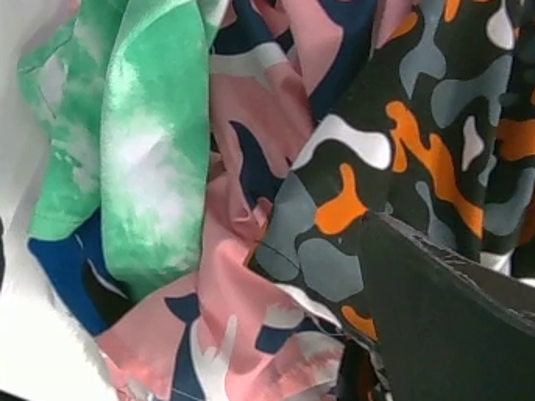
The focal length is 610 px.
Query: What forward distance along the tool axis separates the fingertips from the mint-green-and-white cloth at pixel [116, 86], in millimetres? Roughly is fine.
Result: 107
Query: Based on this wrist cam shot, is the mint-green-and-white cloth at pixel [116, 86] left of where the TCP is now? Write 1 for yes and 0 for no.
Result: 1
